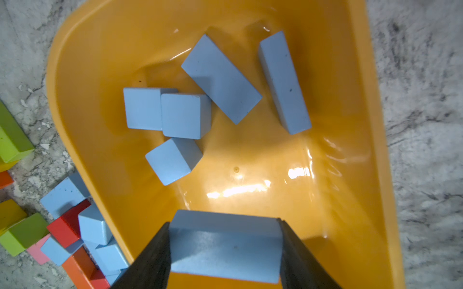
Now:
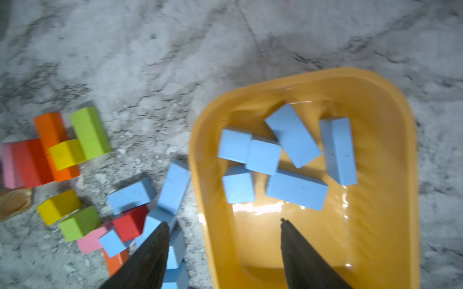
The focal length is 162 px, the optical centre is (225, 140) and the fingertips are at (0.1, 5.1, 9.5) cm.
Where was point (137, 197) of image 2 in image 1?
[70, 196]
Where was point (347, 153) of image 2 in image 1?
[291, 86]
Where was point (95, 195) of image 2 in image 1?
[36, 201]
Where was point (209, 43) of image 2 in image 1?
out of view
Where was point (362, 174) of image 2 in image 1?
[320, 113]
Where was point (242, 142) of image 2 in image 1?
[150, 101]
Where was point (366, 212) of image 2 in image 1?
[333, 166]
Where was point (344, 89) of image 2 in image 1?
out of view
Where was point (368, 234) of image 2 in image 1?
[339, 193]
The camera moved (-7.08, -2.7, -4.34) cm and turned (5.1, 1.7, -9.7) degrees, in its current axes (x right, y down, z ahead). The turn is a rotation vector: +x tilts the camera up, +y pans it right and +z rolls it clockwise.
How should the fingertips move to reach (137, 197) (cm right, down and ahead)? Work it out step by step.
Same point in image 1: (70, 196)
Lens distortion: small
Corrected for the turn = (70, 196) rotated by (-5.1, -1.7, 9.7) degrees = (47, 185)
Shift in x = 47 - 137 = -90 px
Pixels from centre = 47 - 225 = -178 px
Depth = (focal length * move right - pixels from centre * move ahead) / shift = (162 * (-7.08) - (-178) * (-4.34)) / (-90) = (-1146.96 - 772.52) / (-90) = -1919.48 / (-90) = 21.3 cm
Right of the camera: about -11.7 cm
Down from the camera: about 7.1 cm
From the fingertips = (right, down, depth) - fingertips = (-11.7, 7.1, 21.3) - (0.1, 5.1, 9.5) = (-11.8, 2.0, 11.8) cm
Would the fingertips close on that exact spot? no
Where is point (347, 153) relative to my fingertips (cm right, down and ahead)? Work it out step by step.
Same point in image 1: (291, 86)
Lens distortion: small
Corrected for the turn = (291, 86) rotated by (-5.1, -1.7, 9.7) degrees = (291, 113)
Shift in x = 291 - 347 = -56 px
Pixels from centre = 291 - 225 = 66 px
Depth = (focal length * move right - pixels from centre * move ahead) / shift = (162 * (-7.08) - 66 * (-4.34)) / (-56) = (-1146.96 - (-286.44)) / (-56) = -860.52 / (-56) = 15.4 cm
Right of the camera = (x - centre x) * depth / focal length = (347 - 225) * 15.4 / 162 = 11.6 cm
Down from the camera = (y - centre y) * depth / focal length = (153 - 140) * 15.4 / 162 = 1.2 cm
From the fingertips = (right, down, depth) - fingertips = (11.6, 1.2, 15.4) - (0.1, 5.1, 9.5) = (11.5, -3.9, 5.9) cm
Would the fingertips close on that exact spot? no
